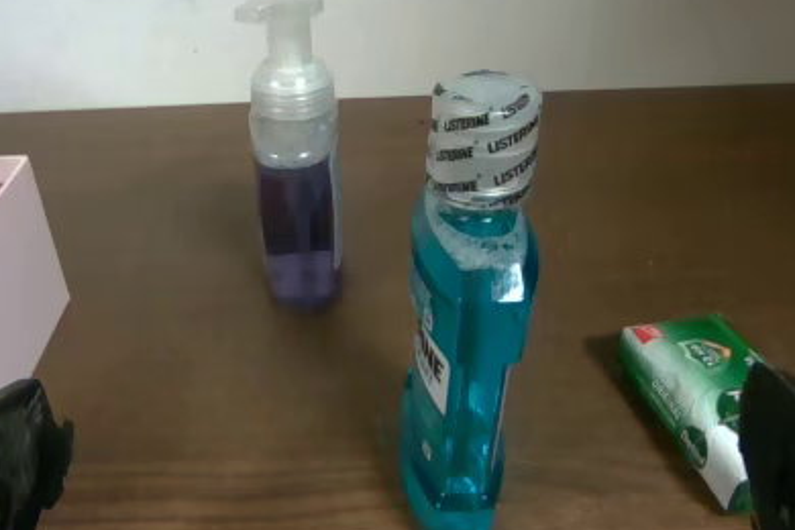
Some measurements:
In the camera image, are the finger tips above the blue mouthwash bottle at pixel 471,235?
No.
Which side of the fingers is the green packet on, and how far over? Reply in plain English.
Seen from the wrist camera, the green packet is offset from the fingertips by 5.5 inches to the right.
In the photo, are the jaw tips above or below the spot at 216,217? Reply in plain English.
The jaw tips appear below the spot at 216,217 in the photo.
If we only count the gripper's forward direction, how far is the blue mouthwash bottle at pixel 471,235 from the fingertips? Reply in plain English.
The forward distance from the fingertips along the gripper's axis to the blue mouthwash bottle at pixel 471,235 is 3.7 inches.
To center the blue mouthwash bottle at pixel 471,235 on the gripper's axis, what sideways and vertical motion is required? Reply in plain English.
The sideways and vertical offset from the gripper's axis to the blue mouthwash bottle at pixel 471,235 is 1.1 inches to the right and 0.9 inches down.
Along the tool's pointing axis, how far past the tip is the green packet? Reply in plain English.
The green packet lies ahead of the gripper tips, along the gripper axis, by 6.4 inches.
